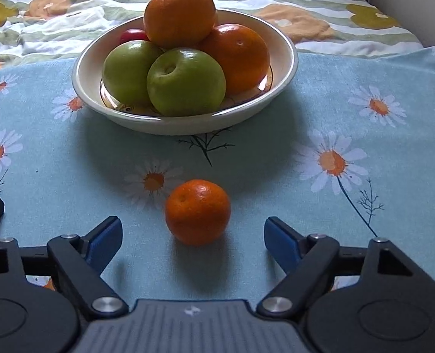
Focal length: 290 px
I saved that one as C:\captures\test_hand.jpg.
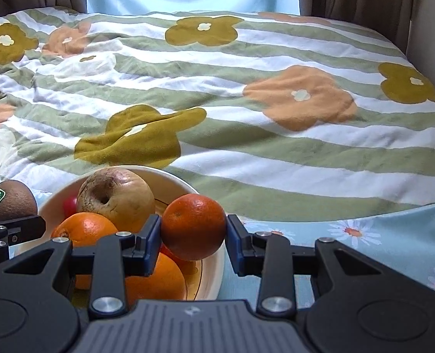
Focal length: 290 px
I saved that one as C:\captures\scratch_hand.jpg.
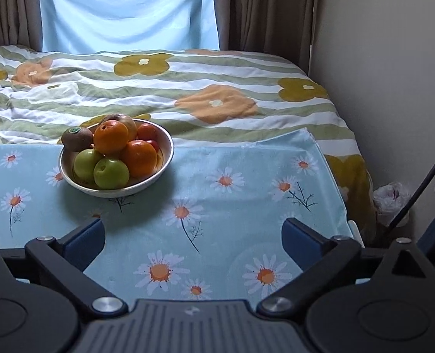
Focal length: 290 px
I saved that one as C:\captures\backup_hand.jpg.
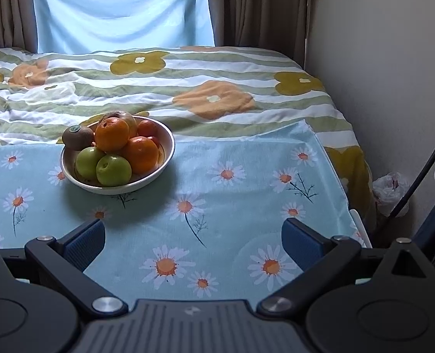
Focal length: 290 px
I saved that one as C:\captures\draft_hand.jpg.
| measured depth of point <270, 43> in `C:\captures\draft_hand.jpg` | 151 centimetres |
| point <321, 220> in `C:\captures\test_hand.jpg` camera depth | 17 centimetres |
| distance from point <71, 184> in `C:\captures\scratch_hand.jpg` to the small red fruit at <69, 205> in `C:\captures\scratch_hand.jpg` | 2 centimetres |
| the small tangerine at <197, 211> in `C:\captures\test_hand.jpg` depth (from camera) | 14 centimetres |
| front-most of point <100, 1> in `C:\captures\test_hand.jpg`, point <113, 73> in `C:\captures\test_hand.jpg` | Point <113, 73> in `C:\captures\test_hand.jpg` |
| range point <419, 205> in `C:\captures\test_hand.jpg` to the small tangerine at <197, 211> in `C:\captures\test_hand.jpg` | 16 centimetres |
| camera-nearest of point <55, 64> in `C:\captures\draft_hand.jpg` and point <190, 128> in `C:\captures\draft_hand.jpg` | Point <190, 128> in `C:\captures\draft_hand.jpg` |
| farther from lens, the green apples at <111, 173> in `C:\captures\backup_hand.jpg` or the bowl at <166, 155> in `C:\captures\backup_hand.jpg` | The bowl |
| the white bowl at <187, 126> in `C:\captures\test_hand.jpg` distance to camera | 18 centimetres |
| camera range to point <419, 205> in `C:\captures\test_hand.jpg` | 17 centimetres |
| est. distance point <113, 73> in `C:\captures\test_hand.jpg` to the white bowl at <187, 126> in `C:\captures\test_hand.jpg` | 7 centimetres |
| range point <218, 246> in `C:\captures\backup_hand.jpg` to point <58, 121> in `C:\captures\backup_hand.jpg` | 81 centimetres |
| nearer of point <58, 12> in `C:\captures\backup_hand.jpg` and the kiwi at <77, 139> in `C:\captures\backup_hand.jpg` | The kiwi at <77, 139> in `C:\captures\backup_hand.jpg` |
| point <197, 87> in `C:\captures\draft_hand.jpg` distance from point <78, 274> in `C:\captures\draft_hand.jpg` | 106 centimetres |
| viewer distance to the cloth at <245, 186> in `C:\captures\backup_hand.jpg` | 47 centimetres |
